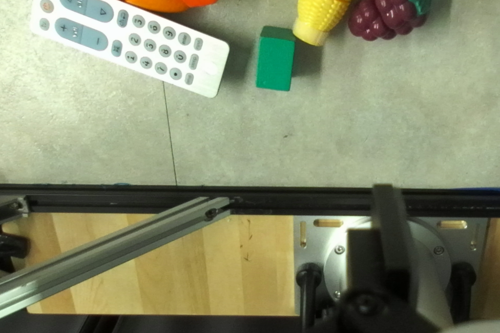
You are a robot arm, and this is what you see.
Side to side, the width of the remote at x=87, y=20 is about 47 mm.
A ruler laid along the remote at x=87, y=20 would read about 149 mm.
